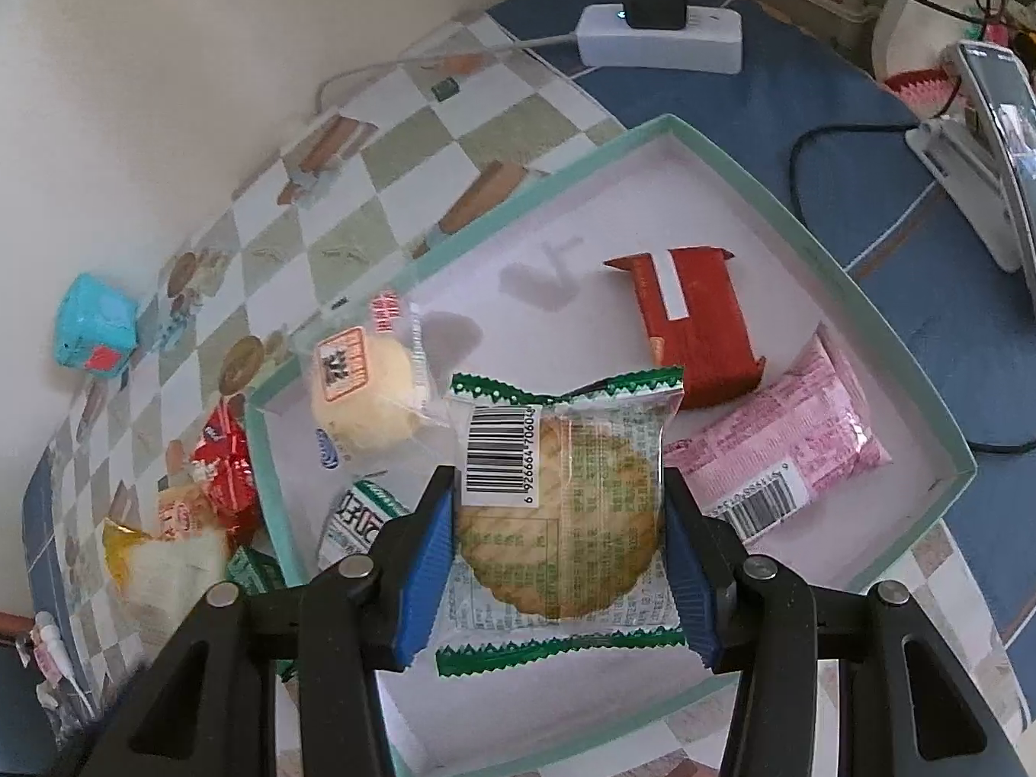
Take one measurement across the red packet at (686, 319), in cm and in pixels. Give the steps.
Physical span ≈ 6.8 cm
Edge pixels: (666, 250), (713, 406)
Span in pixels = √((713 − 666)² + (406 − 250)²) = 163 px
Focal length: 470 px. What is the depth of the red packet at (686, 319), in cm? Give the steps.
Distance from the camera = focal length × physical span / span in pixels = 470 × 6.8 / 163 = 19.6 cm
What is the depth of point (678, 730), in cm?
14.9
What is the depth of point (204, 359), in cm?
29.4
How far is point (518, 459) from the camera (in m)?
0.11
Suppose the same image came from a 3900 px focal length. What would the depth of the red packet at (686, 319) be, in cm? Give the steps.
Distance from the camera = focal length × physical span / span in pixels = 3900 × 6.8 / 163 = 162.7 cm
